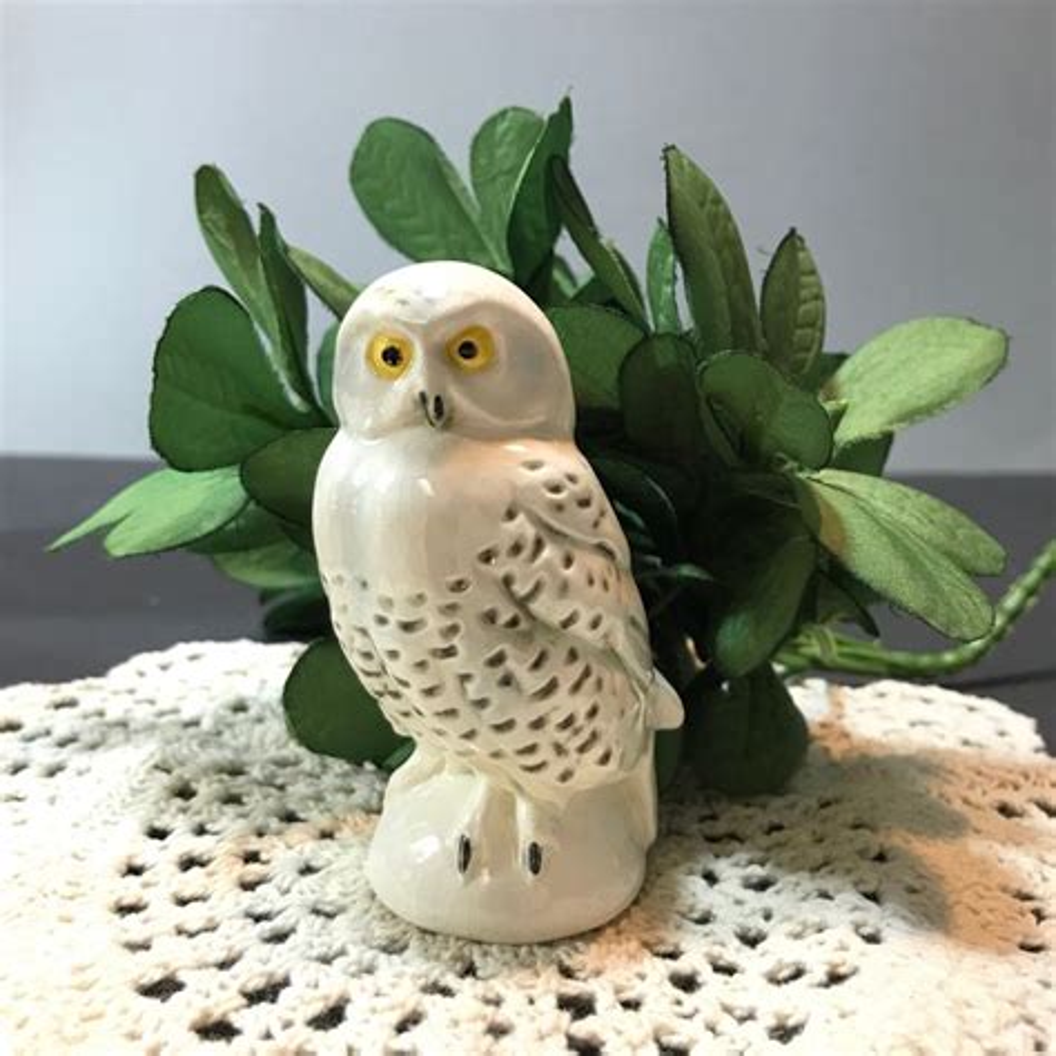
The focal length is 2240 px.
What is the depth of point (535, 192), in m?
0.394
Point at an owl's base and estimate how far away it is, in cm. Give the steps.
Location: (497, 867)
Edge pixels: (366, 863), (644, 867)
Apparent span = sqrt((644 - 366)**2 + (867 - 863)**2) = 278 px
Actual span ~ 4.5 cm
Distance = focal length * actual span / apparent span = 2240 * 4.5 / 278 = 36.3 cm
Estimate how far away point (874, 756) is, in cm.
42.9
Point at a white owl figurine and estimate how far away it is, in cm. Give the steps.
Location: (489, 616)
Edge pixels: (422, 268), (542, 936)
Apparent span = sqrt((542 - 422)**2 + (936 - 268)**2) = 679 px
Actual span ~ 10.4 cm
Distance = focal length * actual span / apparent span = 2240 * 10.4 / 679 = 34.3 cm
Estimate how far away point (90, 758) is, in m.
0.416
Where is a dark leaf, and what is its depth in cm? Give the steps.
Location: (711, 259)
Edge pixels: (676, 148), (738, 348)
Apparent span = sqrt((738 - 676)**2 + (348 - 148)**2) = 209 px
Actual span ~ 3.5 cm
Distance = focal length * actual span / apparent span = 2240 * 3.5 / 209 = 37.5 cm
